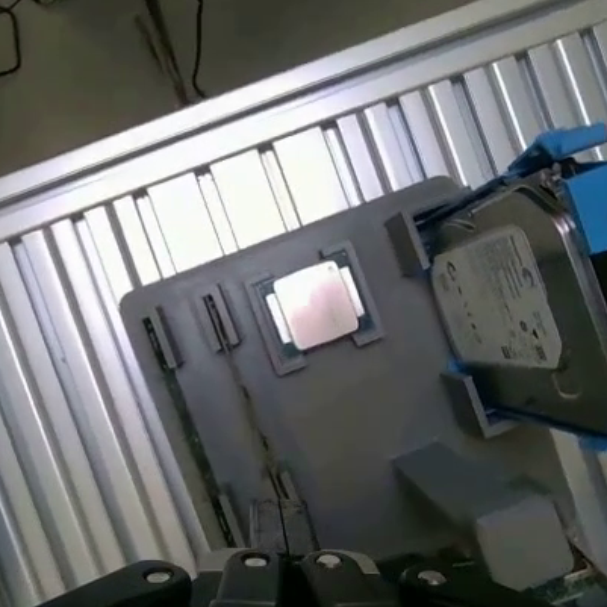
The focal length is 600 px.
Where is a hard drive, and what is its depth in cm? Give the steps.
Position in the image: (548, 321)
Edge pixels: (504, 185), (591, 432)
Apparent size = √((591 - 504)² + (432 - 185)²) = 262 px
Physical size ≈ 10.1 cm
Distance from the camera = focal length · physical size / apparent size = 600 · 10.1 / 262 = 23.1 cm
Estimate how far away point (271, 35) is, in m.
1.203
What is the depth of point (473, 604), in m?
0.092
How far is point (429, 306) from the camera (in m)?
0.342
